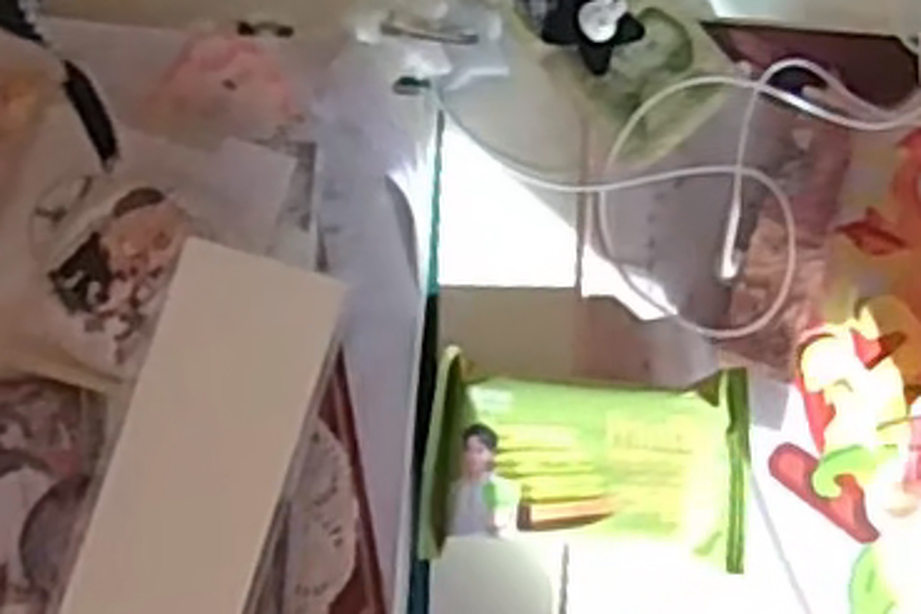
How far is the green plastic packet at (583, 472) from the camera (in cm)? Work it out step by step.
Edges: (425, 452), (748, 466)
True size ~ 12.6 cm
Apparent size = sqrt((748 - 425)**2 + (466 - 452)**2) = 323 px
Focal length ~ 1420 px
Distance from the camera = focal length * true size / apparent size = 1420 * 12.6 / 323 = 55.4 cm
